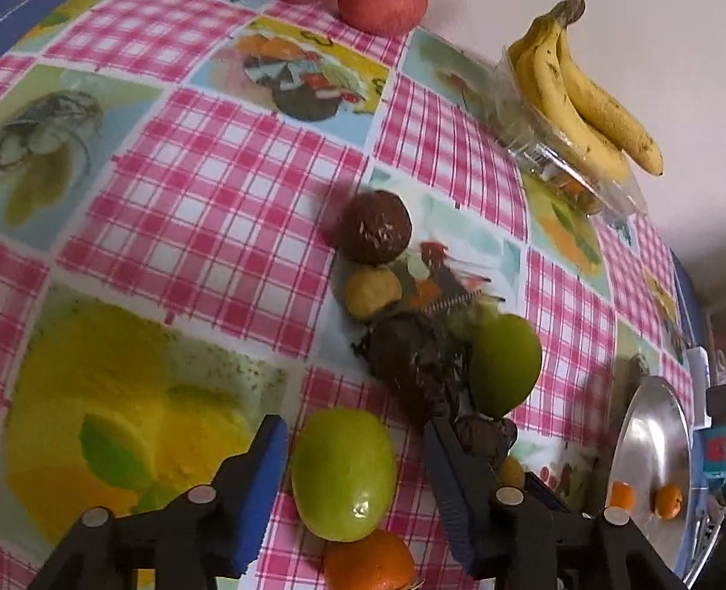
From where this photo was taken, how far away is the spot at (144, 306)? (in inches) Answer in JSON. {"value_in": 5.3}
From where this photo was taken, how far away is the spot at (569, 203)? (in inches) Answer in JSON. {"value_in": 12.2}
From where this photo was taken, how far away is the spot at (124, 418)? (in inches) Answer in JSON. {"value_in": 4.6}
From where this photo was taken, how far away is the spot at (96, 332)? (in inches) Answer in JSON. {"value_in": 4.8}
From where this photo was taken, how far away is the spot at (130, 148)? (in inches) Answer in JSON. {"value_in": 5.9}
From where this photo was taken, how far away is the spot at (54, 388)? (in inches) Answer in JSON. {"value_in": 4.1}
